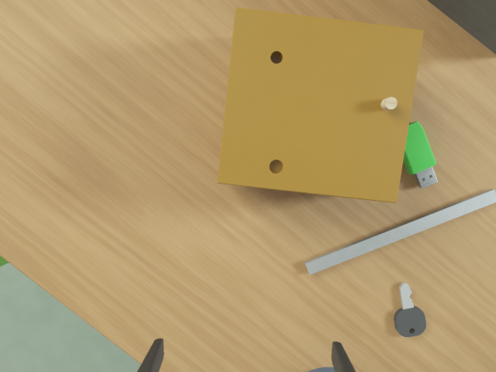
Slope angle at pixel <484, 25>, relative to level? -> 90 deg
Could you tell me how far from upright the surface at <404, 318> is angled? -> 90 deg
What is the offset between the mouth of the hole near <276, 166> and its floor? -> 0.4 cm
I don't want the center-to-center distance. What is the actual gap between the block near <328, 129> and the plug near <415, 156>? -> 1.3 cm
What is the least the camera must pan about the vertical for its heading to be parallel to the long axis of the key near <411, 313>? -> 7 deg
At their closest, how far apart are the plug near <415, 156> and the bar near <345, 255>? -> 2.0 cm
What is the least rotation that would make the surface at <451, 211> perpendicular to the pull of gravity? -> 1 deg
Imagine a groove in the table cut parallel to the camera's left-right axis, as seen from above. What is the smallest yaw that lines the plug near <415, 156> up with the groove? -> 67 deg
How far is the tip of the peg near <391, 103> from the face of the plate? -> 0.6 cm
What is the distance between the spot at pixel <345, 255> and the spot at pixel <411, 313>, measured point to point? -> 6.6 cm
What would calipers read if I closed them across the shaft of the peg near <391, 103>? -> 0.6 cm
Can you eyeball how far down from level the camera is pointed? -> 84 deg
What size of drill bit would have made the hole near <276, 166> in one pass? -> 0.8 cm
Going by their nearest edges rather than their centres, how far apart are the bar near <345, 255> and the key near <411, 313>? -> 3.2 cm
